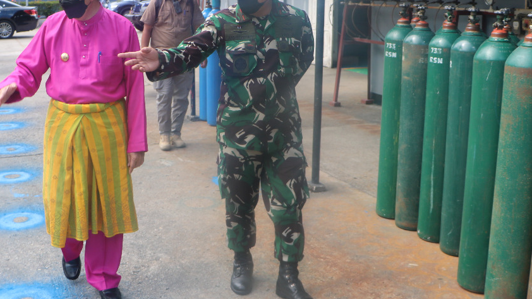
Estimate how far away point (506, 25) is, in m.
3.351
